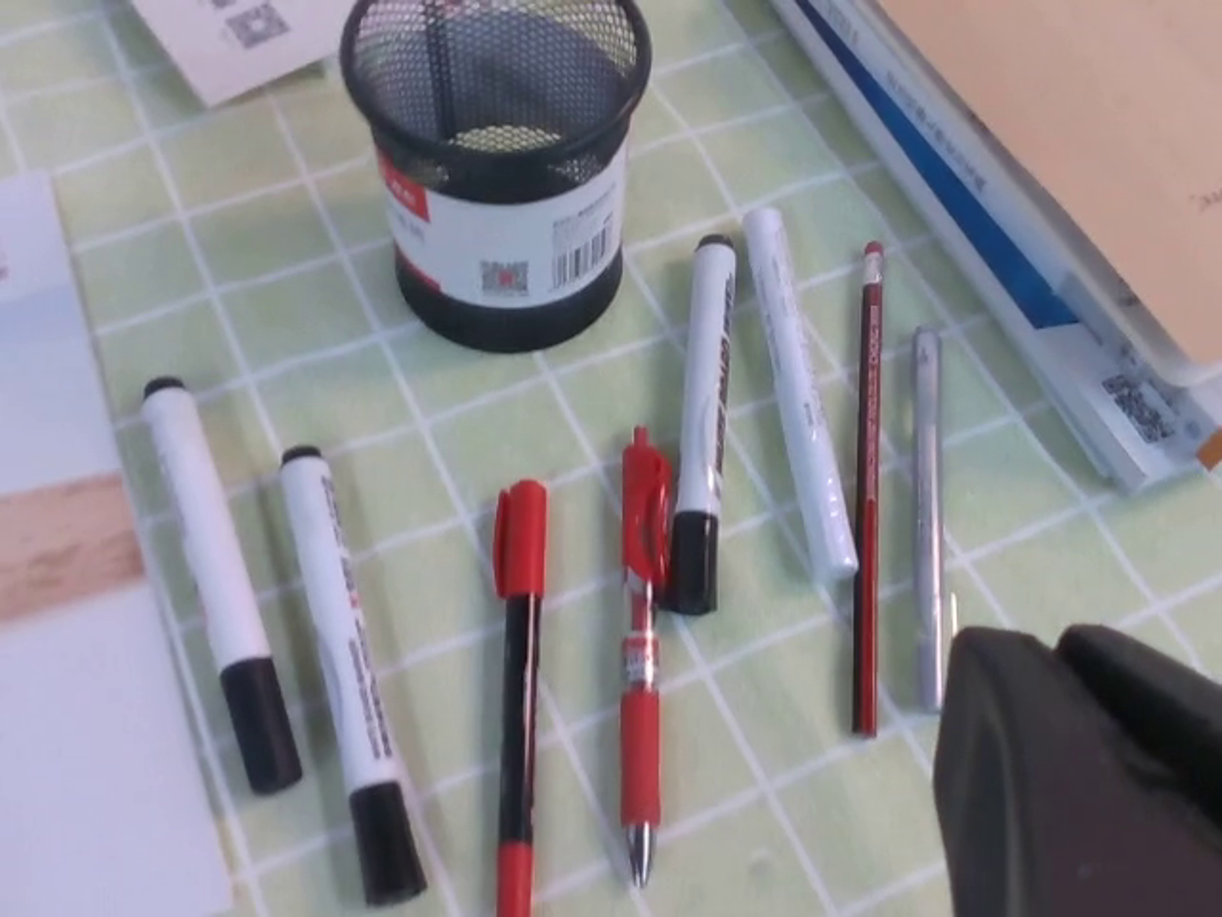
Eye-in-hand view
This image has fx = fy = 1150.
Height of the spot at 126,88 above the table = 0 mm
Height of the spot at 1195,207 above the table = 45 mm
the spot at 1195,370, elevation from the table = 40 mm
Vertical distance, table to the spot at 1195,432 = 23 mm
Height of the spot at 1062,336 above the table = 17 mm
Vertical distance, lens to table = 341 mm
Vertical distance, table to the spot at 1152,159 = 45 mm
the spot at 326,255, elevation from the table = 0 mm
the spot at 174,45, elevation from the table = 17 mm
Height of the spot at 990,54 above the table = 44 mm
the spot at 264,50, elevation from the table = 17 mm
